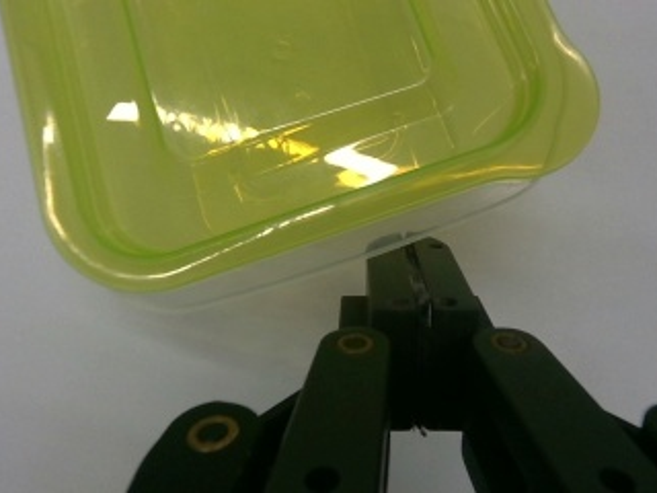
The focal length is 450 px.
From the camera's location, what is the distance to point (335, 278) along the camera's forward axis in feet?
0.418

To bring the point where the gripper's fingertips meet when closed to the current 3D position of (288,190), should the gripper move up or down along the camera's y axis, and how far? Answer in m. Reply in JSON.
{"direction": "up", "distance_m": 0.026}

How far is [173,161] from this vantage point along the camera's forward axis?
0.513 ft

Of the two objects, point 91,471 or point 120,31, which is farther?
point 120,31

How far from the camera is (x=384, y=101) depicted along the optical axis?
0.159 m

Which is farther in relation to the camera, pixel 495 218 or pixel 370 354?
pixel 495 218

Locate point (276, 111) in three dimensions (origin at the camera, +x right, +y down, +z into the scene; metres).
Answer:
(-0.018, -0.047, 0.159)

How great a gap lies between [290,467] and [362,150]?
12.2cm

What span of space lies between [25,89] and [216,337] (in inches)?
4.07

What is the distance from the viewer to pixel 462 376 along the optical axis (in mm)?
76

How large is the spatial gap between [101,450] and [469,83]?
0.170 m

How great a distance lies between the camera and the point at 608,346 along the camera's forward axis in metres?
0.127

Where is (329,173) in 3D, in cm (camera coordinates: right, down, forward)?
(0.1, -2.5, 15.4)

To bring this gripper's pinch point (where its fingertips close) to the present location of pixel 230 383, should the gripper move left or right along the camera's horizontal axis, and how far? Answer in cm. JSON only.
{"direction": "left", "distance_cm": 4.8}

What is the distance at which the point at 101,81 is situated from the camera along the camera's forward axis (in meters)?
0.164

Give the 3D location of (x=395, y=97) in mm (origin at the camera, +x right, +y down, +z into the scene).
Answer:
(24, -54, 159)

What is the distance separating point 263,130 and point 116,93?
5.4 cm

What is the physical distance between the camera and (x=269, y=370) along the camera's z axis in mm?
137

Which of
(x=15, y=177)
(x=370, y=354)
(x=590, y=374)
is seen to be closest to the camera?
(x=370, y=354)

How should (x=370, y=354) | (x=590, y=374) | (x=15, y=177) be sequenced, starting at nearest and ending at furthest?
1. (x=370, y=354)
2. (x=590, y=374)
3. (x=15, y=177)

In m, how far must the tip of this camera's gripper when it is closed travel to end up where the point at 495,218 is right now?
0.041

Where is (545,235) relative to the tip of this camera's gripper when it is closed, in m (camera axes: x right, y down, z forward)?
(0.050, -0.010, 0.025)

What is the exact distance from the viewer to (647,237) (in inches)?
5.14

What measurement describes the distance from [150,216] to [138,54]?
0.201 feet

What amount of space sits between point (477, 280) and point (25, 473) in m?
0.147

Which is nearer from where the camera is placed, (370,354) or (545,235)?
(370,354)

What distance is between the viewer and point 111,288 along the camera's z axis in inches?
5.52
